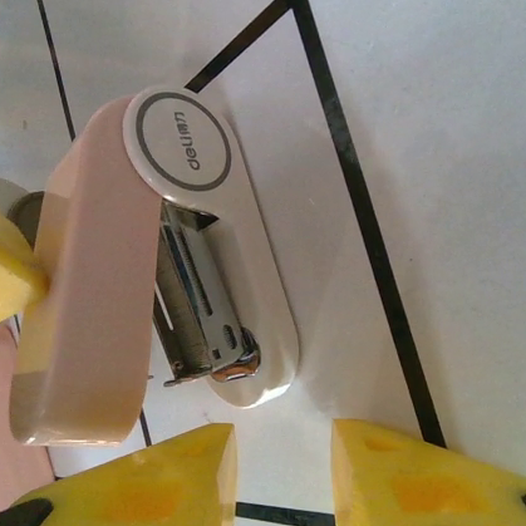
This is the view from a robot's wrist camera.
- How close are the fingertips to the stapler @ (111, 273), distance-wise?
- 45 mm in a straight line.
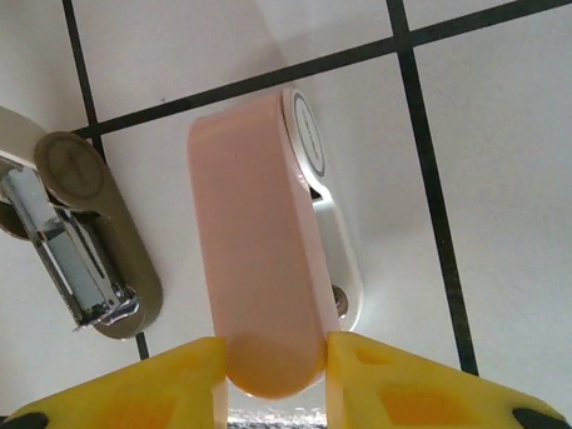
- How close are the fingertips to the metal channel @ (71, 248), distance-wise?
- 81 mm in a straight line.
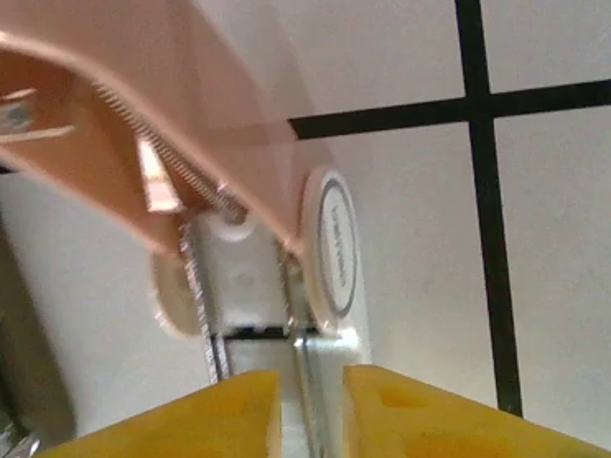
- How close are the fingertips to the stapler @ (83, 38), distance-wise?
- 64 mm in a straight line.
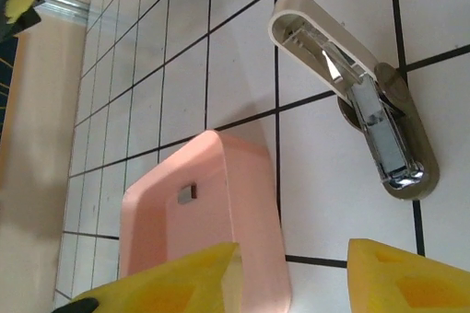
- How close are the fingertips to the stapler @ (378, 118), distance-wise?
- 100 mm in a straight line.
